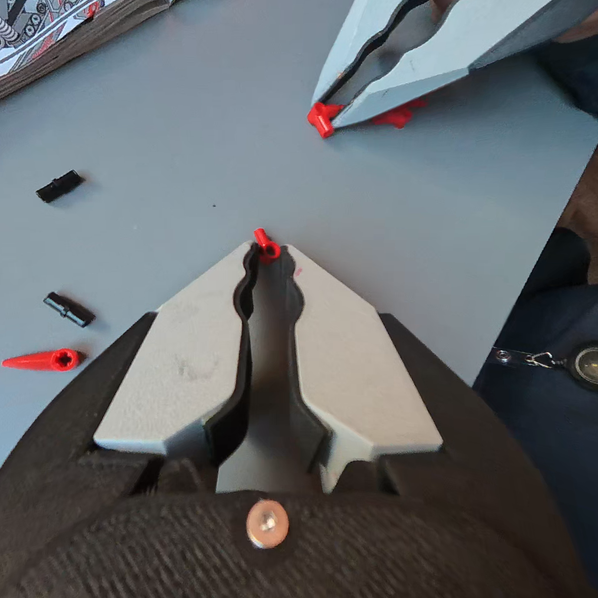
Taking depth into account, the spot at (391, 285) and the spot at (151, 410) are 5.4in apart.
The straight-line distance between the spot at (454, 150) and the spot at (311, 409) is 8.0in.
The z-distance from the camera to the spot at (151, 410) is 2.7in.
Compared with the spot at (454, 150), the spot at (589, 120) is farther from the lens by 2.5in.
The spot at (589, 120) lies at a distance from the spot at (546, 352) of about 7.1in.
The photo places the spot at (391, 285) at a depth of 7.0in.
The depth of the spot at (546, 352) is 10.1in.
